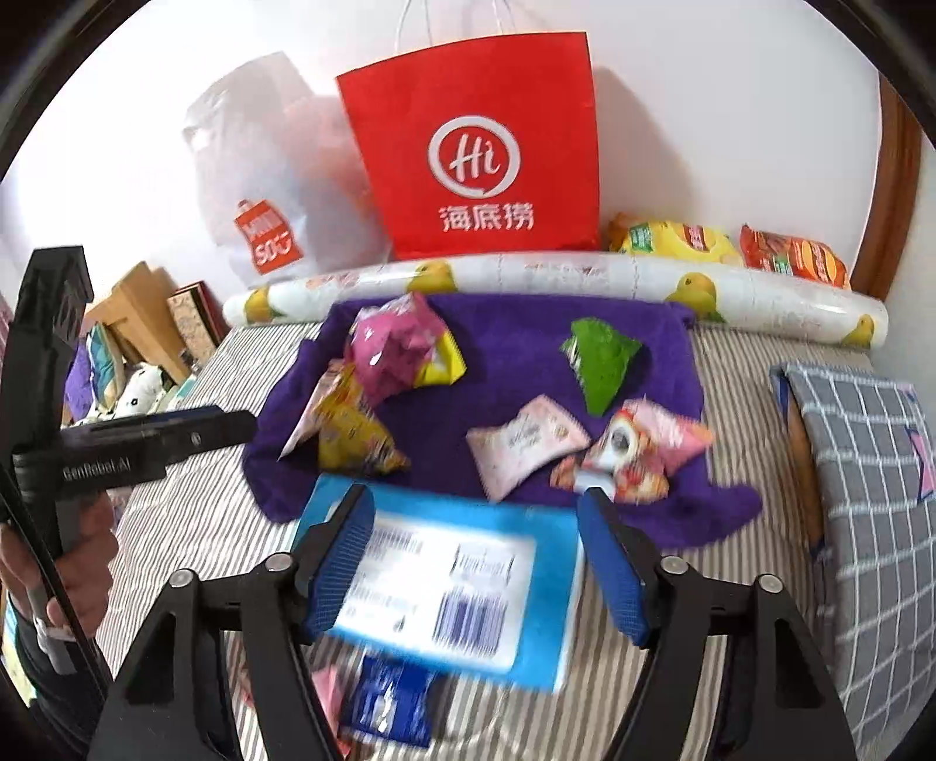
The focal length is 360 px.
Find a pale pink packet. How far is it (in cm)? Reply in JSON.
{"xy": [524, 445], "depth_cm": 23.5}
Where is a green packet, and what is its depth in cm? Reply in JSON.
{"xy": [597, 363], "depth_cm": 24.3}
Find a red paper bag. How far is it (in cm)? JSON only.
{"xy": [480, 147], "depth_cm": 26.3}
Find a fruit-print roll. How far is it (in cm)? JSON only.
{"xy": [556, 281], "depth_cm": 30.4}
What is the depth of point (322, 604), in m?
0.07
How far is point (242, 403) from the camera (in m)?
0.35
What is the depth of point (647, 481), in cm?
18.0
